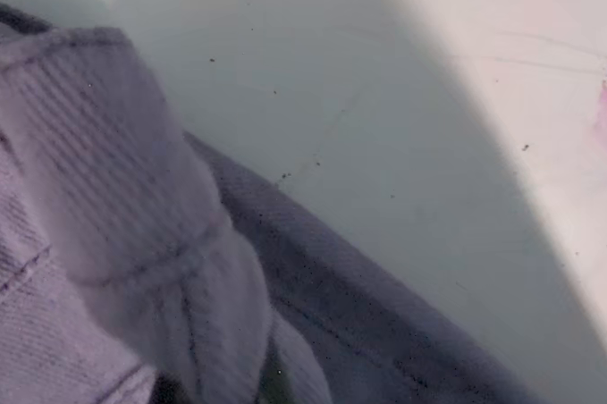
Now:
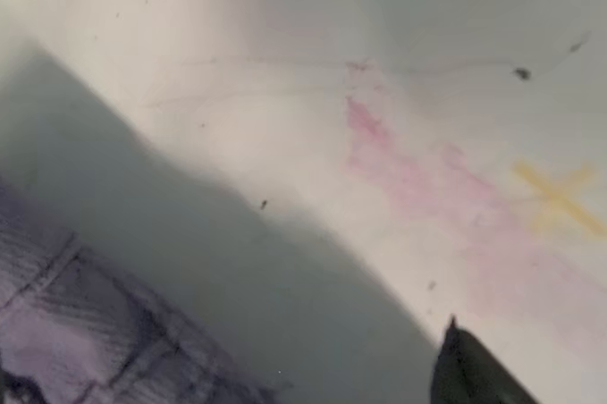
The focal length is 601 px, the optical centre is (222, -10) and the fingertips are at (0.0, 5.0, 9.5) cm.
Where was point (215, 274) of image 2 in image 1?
[480, 191]
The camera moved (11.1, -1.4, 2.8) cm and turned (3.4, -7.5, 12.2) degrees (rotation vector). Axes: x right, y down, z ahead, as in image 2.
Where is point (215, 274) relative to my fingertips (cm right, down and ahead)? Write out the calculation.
In image 1: (480, 191)
Lens distortion: small
With the camera's turn undone = (480, 191) rotated by (-3.4, 7.5, -12.2) degrees = (631, 174)
Parallax in x = 631 − 215 = 416 px
Pixels from centre = 631 − 222 = 409 px
Depth = (focal length × move right − pixels from centre × move ahead) ÷ parallax = (601 × 11.1 − 409 × 2.8) ÷ 416 = (6671.1 − 1145.2) ÷ 416 = 5525.9 ÷ 416 = 13.3 cm
Right of the camera ≈ -0.1 cm
Down from the camera ≈ 5.9 cm
From the fingertips = (right, down, depth) − fingertips = (-0.1, 5.9, 13.3) − (0.0, 5.0, 9.5) = (-0.1, 0.9, 3.8) cm
Between the fingers? no
